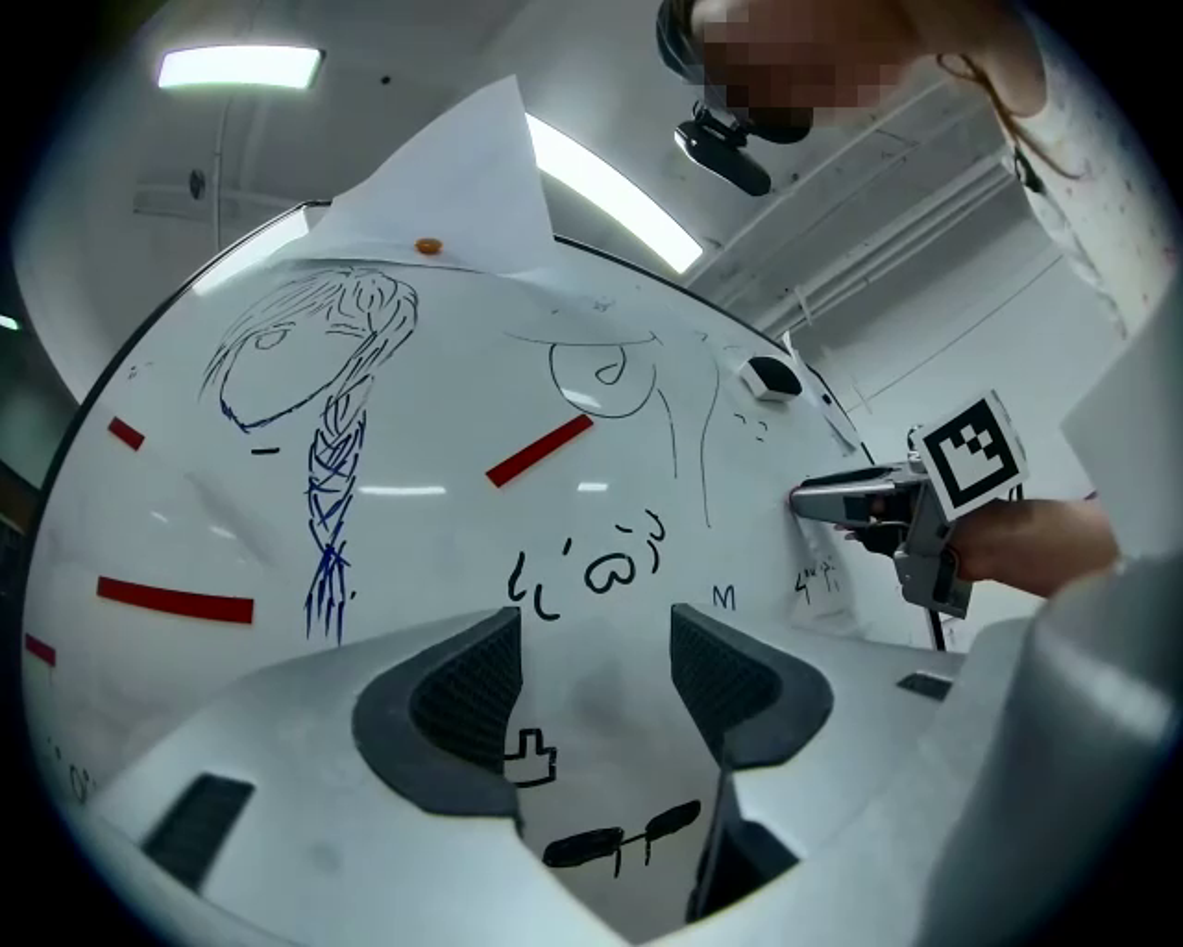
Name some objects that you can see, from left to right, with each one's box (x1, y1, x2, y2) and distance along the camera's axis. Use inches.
1. red tape strip: [486, 414, 593, 488], 5.6 in
2. whiteboard eraser: [739, 357, 802, 401], 12.4 in
3. white paper sheet: [782, 331, 861, 453], 19.5 in

